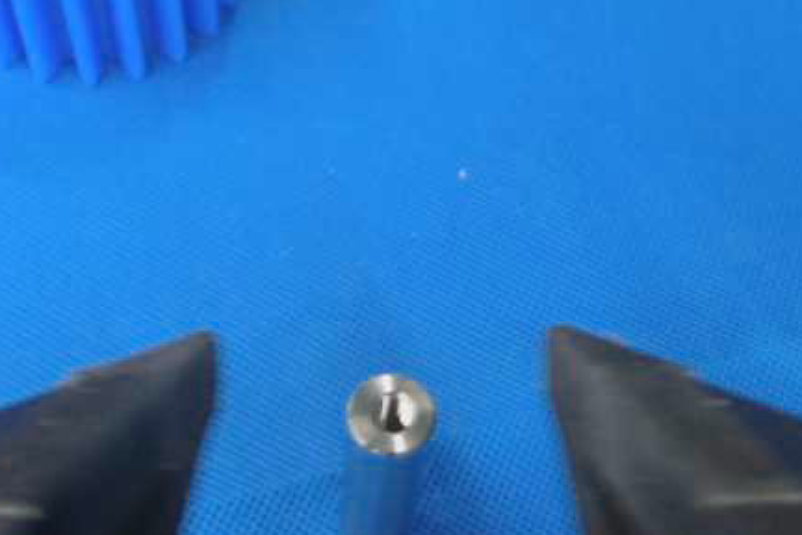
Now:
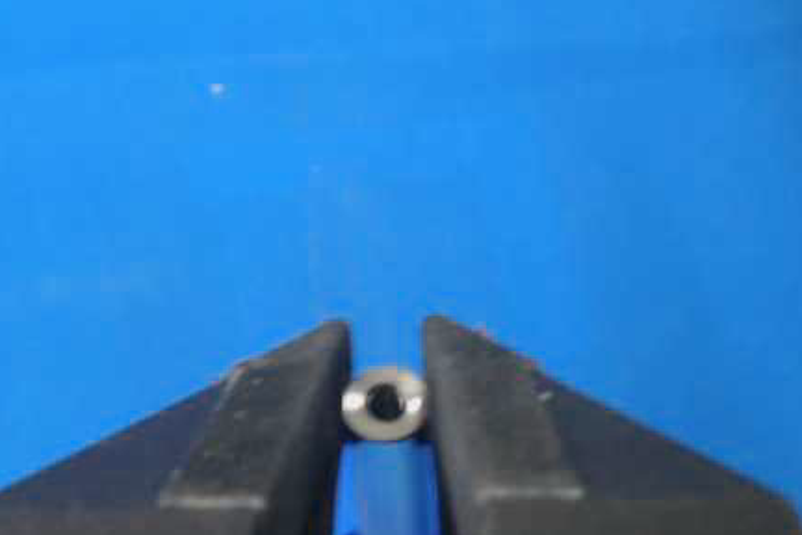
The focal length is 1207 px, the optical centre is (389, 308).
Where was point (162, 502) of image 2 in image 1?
on the gripper
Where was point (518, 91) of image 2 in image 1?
out of view
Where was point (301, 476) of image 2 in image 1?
on the gripper
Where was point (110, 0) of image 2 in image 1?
out of view
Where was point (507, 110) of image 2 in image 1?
out of view
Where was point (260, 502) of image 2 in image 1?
on the gripper
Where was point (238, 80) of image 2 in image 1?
out of view
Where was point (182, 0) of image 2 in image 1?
out of view
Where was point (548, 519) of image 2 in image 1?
on the gripper
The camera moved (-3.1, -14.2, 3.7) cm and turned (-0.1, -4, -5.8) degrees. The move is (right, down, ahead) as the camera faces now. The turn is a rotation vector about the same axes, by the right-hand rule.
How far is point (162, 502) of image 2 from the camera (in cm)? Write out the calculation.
In image 1: it moves with the camera, so can't triangulate
Depth ≈ 9.7 cm
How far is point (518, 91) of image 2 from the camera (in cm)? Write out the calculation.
In image 1: out of view, so can't triangulate
Depth ≈ 32.2 cm
